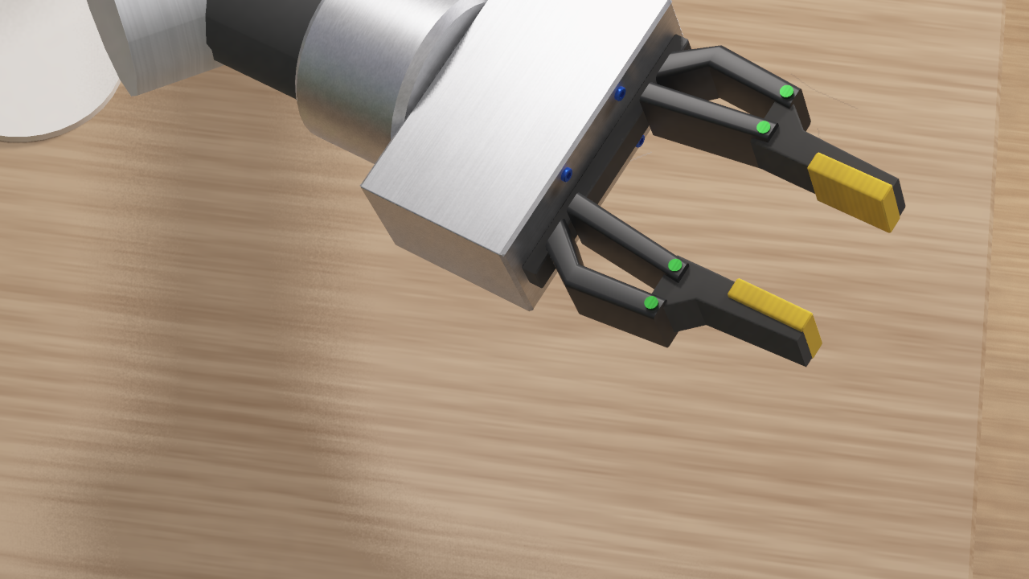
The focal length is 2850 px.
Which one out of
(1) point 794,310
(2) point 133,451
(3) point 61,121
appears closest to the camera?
(1) point 794,310

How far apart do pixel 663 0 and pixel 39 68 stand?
1.450 ft

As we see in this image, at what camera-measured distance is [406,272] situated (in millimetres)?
1259

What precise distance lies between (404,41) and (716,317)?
5.61 inches

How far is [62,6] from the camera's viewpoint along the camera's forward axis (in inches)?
52.44

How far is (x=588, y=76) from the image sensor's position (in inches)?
37.60

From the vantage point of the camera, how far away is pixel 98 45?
132.0 cm

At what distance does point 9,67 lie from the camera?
1313mm

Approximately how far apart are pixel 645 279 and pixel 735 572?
0.872 ft

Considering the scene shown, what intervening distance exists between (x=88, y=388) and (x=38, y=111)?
0.148 meters

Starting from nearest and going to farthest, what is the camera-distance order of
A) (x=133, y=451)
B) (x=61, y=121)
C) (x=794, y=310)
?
(x=794, y=310) → (x=133, y=451) → (x=61, y=121)

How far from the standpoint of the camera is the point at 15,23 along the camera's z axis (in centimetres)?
132.6

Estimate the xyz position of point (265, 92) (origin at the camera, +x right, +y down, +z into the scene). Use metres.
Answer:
(-0.114, -0.090, 1.311)

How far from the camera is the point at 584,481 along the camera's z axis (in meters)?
1.204

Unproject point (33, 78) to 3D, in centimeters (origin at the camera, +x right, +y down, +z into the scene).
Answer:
(-22.1, -9.7, 130.9)

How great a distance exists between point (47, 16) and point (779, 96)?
1.619 ft

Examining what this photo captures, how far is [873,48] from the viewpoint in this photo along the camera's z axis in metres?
1.329

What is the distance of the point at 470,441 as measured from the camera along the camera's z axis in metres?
1.214

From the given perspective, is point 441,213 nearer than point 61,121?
Yes

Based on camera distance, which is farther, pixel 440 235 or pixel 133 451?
pixel 133 451

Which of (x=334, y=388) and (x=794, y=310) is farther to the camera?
(x=334, y=388)

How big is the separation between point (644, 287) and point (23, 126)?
292 mm

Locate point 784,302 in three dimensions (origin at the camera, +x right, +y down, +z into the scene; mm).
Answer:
(86, 4, 913)
